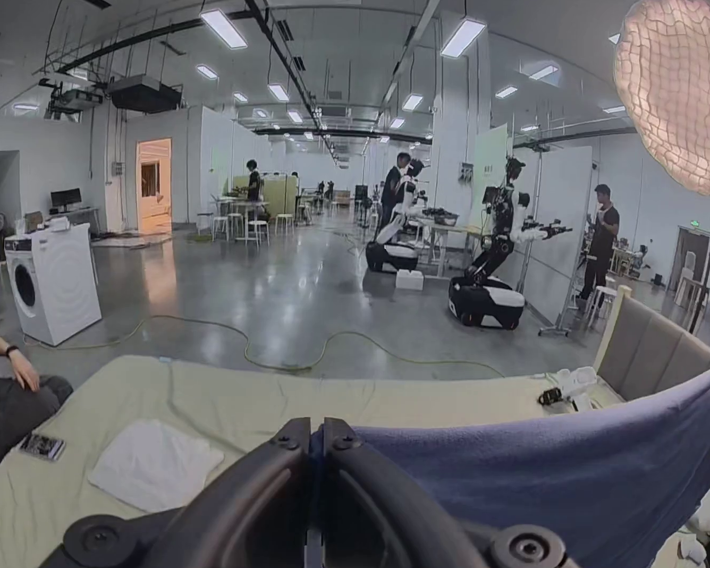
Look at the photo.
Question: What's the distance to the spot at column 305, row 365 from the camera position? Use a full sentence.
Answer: By my estimate, the spot at column 305, row 365 is 5.9 ft from the camera.

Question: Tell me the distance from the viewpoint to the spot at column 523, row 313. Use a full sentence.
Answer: Looking through the camera, the spot at column 523, row 313 is about 9.9 ft away.

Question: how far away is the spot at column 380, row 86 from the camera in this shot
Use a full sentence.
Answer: The spot at column 380, row 86 has a depth from the camera of 21.0 ft.

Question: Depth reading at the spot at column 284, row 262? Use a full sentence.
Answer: The estimated depth of the spot at column 284, row 262 from the camera is 13.7 ft.

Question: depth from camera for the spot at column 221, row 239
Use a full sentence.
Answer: From where the picture was taken, the spot at column 221, row 239 is about 17.4 ft away.

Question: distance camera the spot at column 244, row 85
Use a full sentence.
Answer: From the viewpoint of this photo, the spot at column 244, row 85 is 19.6 ft away.

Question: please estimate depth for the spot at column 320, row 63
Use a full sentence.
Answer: From where the picture was taken, the spot at column 320, row 63 is about 19.3 ft away.

